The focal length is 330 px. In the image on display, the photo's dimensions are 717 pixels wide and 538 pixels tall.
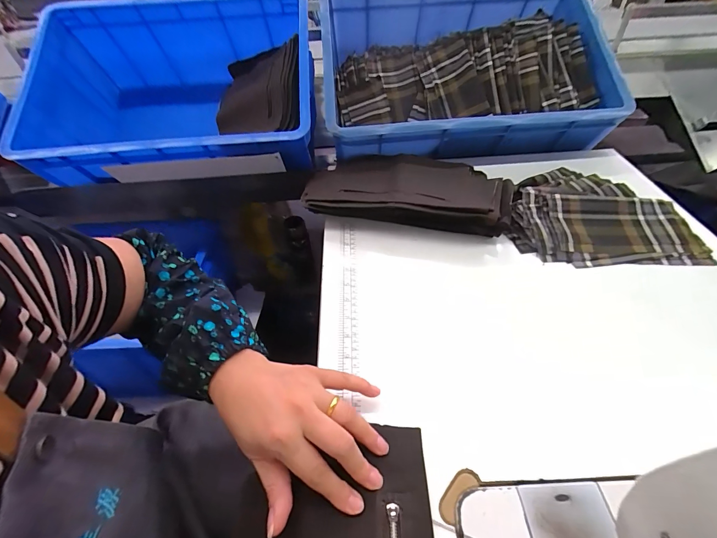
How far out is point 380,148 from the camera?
0.612 metres

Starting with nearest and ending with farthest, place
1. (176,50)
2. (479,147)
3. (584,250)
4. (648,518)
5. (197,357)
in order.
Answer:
(648,518) < (197,357) < (584,250) < (479,147) < (176,50)

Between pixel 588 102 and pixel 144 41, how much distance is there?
0.883 metres

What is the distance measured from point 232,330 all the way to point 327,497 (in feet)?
0.538

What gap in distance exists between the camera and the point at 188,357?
0.300 m

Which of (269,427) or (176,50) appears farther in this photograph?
(176,50)

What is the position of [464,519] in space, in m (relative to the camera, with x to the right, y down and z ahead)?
(0.082, 0.194, 0.257)

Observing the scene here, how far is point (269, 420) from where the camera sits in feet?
0.842

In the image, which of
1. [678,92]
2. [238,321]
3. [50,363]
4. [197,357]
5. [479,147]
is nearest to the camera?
[50,363]

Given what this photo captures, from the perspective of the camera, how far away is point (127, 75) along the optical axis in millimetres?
758

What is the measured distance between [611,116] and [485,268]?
40.3 cm

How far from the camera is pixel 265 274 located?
1004 millimetres

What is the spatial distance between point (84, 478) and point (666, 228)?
677 millimetres

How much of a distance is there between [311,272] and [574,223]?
2.367 ft

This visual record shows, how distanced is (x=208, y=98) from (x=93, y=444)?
2.505 feet

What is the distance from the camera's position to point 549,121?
580mm

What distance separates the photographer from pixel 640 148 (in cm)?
150.9

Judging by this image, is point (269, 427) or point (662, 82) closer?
point (269, 427)

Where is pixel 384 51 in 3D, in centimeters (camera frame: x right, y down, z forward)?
(5.4, -44.9, 68.7)

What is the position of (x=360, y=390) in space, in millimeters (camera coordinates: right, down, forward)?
(2, 111, 303)

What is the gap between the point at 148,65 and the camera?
73.4cm

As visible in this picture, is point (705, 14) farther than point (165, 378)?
Yes

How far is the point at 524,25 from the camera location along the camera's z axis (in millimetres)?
648
